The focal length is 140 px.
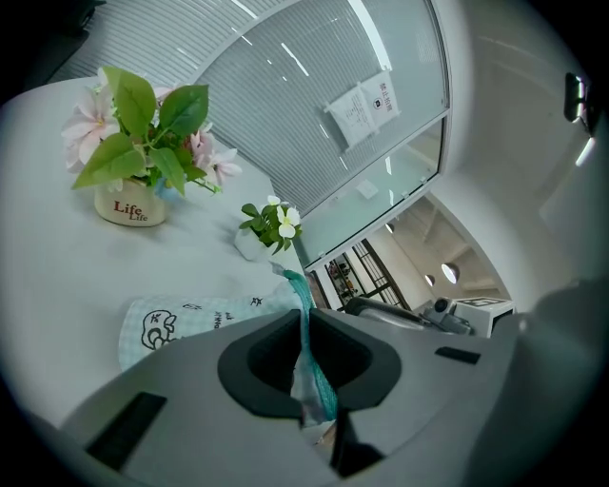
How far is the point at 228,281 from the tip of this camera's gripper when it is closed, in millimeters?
189

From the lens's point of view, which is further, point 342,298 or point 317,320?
point 342,298

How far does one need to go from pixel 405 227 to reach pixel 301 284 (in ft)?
18.168

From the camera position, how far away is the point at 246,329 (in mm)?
71

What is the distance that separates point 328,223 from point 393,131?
1500mm

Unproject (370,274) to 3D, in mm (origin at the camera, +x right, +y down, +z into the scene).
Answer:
(1051, 528, 2119)

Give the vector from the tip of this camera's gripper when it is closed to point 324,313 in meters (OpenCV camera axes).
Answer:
(0.006, -0.003, -0.016)

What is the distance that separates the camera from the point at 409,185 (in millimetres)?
1591

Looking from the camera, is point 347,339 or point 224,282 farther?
point 224,282

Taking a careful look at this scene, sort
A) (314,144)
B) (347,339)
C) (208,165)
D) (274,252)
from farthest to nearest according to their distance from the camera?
(314,144) → (274,252) → (208,165) → (347,339)

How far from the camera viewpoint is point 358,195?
1.977m

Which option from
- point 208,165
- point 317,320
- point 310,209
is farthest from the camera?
point 310,209

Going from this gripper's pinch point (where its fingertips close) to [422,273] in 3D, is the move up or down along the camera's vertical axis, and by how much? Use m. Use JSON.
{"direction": "down", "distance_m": 1.007}

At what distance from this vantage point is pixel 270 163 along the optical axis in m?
0.760

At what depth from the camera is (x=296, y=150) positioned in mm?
754

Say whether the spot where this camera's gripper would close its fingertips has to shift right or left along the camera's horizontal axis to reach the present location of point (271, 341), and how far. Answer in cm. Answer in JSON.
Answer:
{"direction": "left", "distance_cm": 2.5}

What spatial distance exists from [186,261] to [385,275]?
2106 mm

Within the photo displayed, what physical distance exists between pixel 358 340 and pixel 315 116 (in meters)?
0.909

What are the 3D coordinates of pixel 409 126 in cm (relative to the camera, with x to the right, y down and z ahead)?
(81.6, -88.6, 78.1)

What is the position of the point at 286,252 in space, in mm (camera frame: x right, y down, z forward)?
(-55, 36, 453)

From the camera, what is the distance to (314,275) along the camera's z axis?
7.637 feet

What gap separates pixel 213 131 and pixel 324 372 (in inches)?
34.21

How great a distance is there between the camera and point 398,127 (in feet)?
2.546

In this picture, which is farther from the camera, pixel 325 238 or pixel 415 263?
pixel 415 263

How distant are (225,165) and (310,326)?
24.1cm

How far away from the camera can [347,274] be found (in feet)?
7.836

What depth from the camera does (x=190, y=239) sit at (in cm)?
21.5
